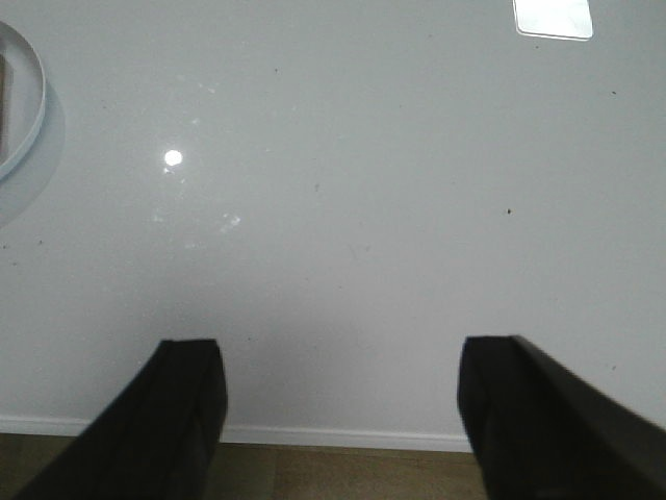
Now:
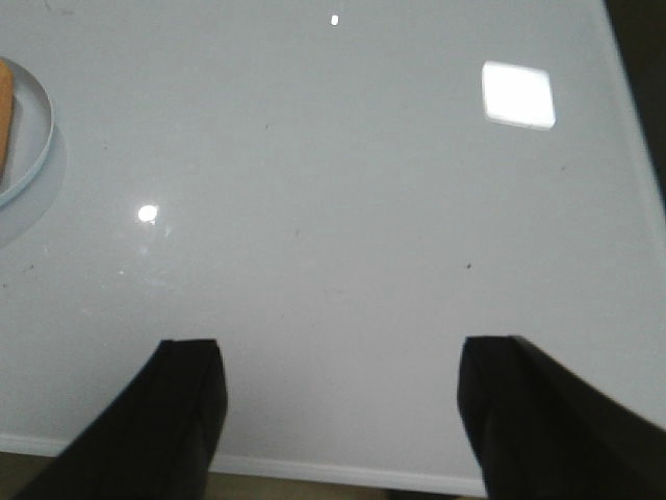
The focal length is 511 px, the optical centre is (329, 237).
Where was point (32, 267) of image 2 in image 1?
[43, 239]
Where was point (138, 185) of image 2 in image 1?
[143, 143]
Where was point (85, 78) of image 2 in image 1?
[74, 29]
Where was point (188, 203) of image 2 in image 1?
[198, 158]
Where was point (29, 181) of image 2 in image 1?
[29, 149]
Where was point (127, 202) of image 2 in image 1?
[133, 162]
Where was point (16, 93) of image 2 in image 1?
[5, 54]
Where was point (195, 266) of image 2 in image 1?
[211, 225]
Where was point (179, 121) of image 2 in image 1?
[179, 67]
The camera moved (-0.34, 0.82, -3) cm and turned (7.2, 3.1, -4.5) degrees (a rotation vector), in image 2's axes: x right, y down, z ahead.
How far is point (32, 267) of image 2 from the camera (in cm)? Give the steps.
Same point in image 1: (43, 239)
Lens distortion: small
Without the rotation = (43, 239) rotated by (-7.2, -3.1, 4.5) degrees = (2, 280)
Parallax in x = 2 - 32 = -30 px
Pixels from centre = 2 - 329 = -327 px
Depth = (focal length * move right - pixels from centre * move ahead) / parallax = (511 * (-0.34) - (-327) * (-3)) / (-30) = (-173.74 - 981) / (-30) = -1154.74 / (-30) = 38.5 cm
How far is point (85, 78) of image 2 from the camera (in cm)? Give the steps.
Same point in image 1: (74, 29)
Lens distortion: small
Without the rotation = (74, 29) rotated by (-7.2, -3.1, 4.5) degrees = (65, 76)
Parallax in x = 65 - 85 = -20 px
Pixels from centre = 65 - 329 = -264 px
Depth = (focal length * move right - pixels from centre * move ahead) / parallax = (511 * (-0.34) - (-264) * (-3)) / (-20) = (-173.74 - 792) / (-20) = -965.74 / (-20) = 48.3 cm
